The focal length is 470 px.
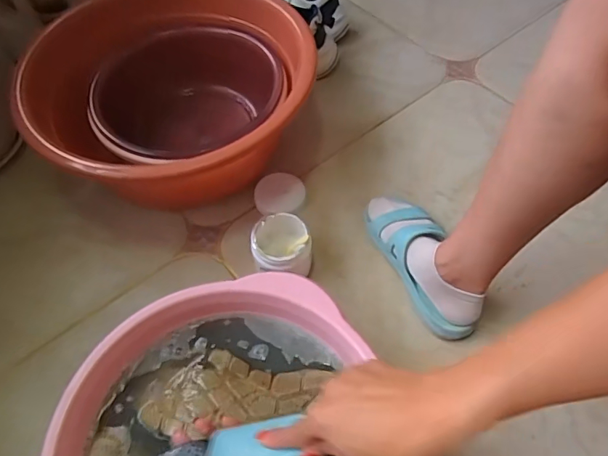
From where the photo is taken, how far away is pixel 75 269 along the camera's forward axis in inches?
28.69

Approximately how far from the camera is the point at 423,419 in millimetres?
315

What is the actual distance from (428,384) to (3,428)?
0.570 metres

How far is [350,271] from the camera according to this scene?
719 millimetres

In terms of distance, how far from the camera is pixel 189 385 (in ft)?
1.747

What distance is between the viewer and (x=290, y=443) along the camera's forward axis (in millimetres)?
393

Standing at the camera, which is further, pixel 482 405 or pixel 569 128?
pixel 569 128

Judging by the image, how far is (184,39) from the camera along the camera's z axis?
0.840m

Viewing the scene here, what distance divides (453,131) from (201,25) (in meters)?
0.501

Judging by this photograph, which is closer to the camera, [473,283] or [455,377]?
[455,377]

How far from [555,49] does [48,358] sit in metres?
0.709

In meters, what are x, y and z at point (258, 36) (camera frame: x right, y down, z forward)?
(-0.080, -0.338, 0.833)

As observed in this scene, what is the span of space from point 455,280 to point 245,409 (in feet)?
0.975

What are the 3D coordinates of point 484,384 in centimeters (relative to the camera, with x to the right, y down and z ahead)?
(11.7, 10.2, 31.0)

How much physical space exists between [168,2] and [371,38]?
0.420 metres

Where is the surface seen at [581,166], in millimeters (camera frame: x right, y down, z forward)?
(243, -54, 421)

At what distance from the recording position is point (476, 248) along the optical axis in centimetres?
55.7

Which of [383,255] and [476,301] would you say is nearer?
[476,301]

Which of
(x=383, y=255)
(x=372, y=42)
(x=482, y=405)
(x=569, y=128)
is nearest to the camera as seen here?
(x=482, y=405)

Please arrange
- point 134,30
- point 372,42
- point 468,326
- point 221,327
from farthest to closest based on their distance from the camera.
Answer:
point 372,42 > point 134,30 > point 468,326 > point 221,327

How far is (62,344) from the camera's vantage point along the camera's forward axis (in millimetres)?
675

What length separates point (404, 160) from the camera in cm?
82.3

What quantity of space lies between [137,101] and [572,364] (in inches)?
32.60
